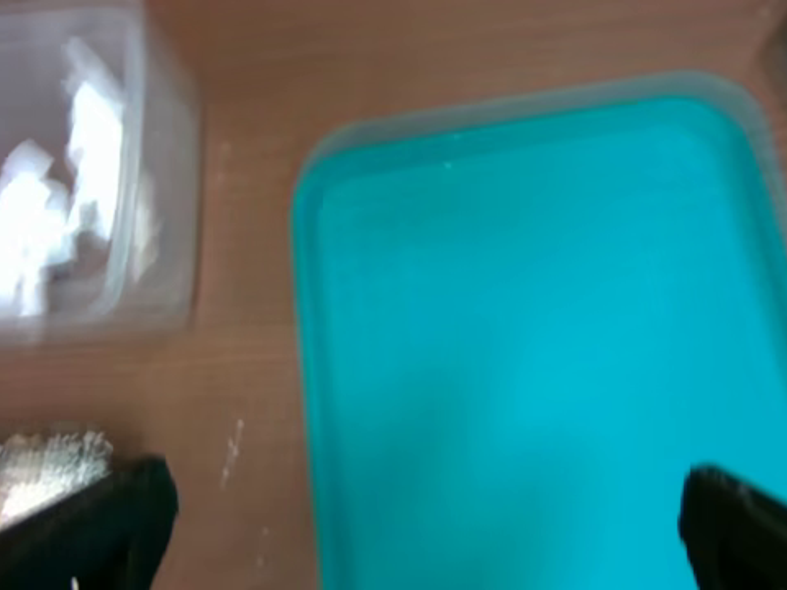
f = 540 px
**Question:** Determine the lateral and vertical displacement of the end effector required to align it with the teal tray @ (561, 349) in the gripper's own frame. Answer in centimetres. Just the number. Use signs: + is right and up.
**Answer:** 8.1, -10.2

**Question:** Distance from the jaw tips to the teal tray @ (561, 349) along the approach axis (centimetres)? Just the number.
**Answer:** 21.1

